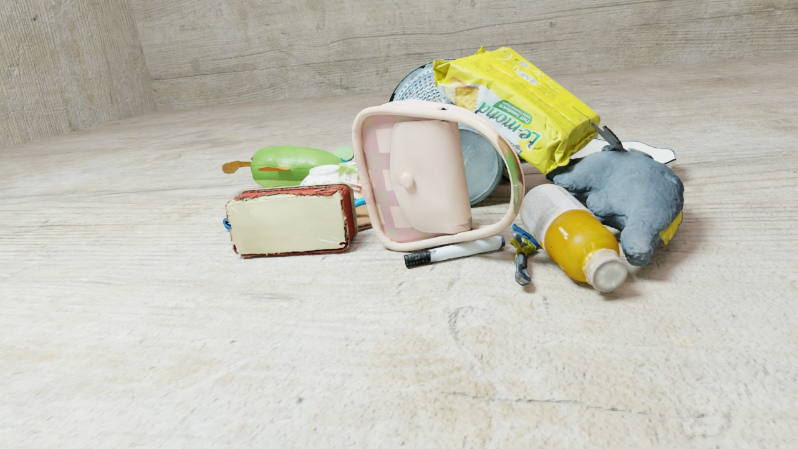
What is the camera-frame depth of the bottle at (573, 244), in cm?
64.2
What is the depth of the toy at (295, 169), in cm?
113.6
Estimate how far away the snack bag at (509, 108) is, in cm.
85.2
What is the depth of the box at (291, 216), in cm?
79.3
